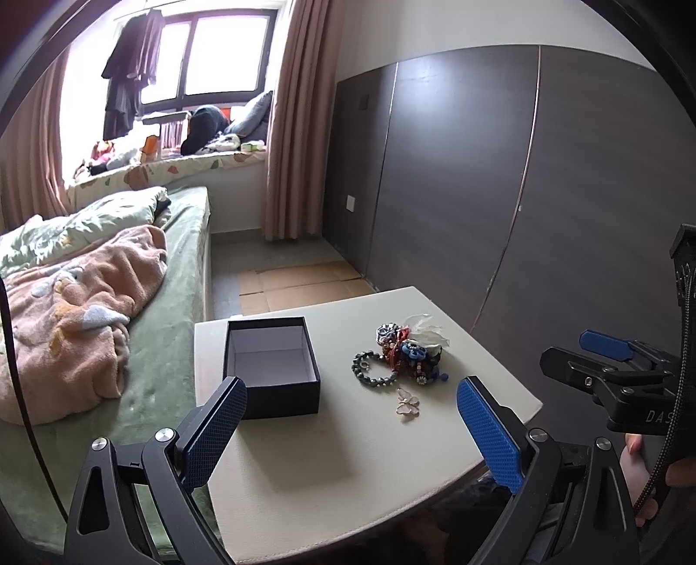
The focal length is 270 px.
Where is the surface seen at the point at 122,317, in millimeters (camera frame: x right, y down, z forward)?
(-370, 24, 318)

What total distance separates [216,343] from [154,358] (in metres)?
0.103

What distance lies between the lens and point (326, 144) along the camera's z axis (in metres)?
1.535

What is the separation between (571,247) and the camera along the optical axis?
482 mm

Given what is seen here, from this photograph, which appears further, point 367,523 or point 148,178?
point 148,178

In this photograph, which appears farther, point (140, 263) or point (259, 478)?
point (140, 263)

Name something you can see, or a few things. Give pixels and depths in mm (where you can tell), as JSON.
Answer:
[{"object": "dark bead bracelet", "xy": [370, 367]}, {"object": "bed", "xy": [165, 304], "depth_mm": 414}, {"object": "white table", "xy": [348, 456], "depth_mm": 247}, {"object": "dark wardrobe wall", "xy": [500, 196], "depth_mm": 649}, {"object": "pink butterfly pendant", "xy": [408, 404], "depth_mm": 308}, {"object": "pink blanket", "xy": [74, 313]}]

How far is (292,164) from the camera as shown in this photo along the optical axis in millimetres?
1470

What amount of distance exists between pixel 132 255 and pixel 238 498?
1.636 feet

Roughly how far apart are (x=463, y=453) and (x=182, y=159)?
187.0 cm

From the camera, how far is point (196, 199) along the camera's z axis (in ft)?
3.527

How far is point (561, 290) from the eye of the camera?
1.741 feet

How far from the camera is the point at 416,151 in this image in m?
0.923

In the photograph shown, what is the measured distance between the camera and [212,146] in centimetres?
141.8

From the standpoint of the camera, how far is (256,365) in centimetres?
33.7

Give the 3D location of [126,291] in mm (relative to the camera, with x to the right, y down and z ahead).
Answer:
(-417, -21, 369)

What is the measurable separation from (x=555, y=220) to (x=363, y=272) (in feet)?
3.484

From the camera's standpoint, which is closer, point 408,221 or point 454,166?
point 454,166
